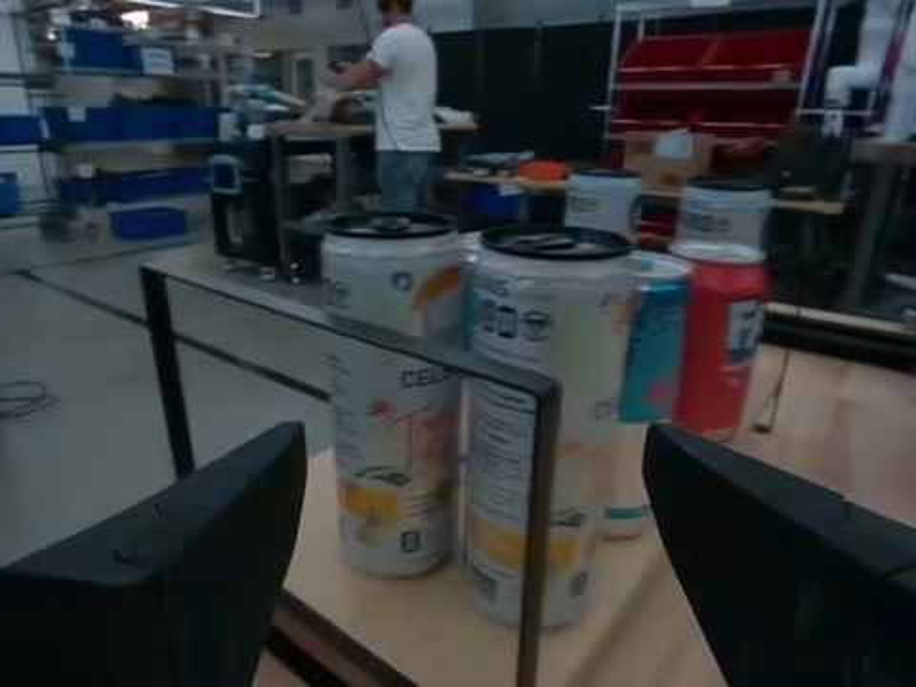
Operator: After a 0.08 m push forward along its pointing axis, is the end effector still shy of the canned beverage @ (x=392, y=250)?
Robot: yep
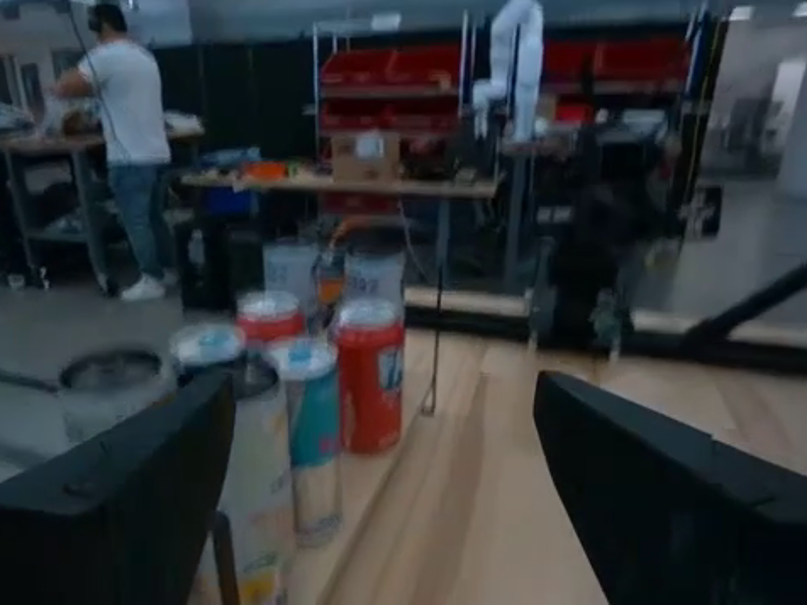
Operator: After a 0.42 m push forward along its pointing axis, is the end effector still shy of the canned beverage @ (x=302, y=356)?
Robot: nope
